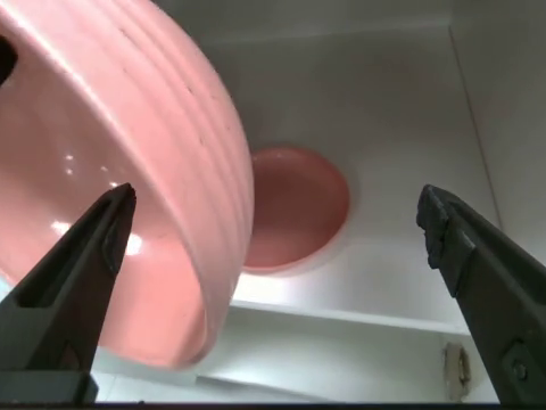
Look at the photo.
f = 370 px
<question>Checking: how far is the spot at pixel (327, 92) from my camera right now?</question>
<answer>Close to 0.482 m.</answer>
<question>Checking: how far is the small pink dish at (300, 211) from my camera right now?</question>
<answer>Close to 0.357 m.</answer>
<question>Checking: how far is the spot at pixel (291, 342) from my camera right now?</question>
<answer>Close to 0.563 m.</answer>
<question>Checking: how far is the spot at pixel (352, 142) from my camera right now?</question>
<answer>Close to 0.418 m.</answer>
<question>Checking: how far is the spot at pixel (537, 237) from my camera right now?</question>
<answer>Close to 0.266 m.</answer>
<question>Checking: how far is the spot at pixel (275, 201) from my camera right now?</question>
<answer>Close to 0.372 m.</answer>
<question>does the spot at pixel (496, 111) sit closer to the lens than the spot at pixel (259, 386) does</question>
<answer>yes</answer>
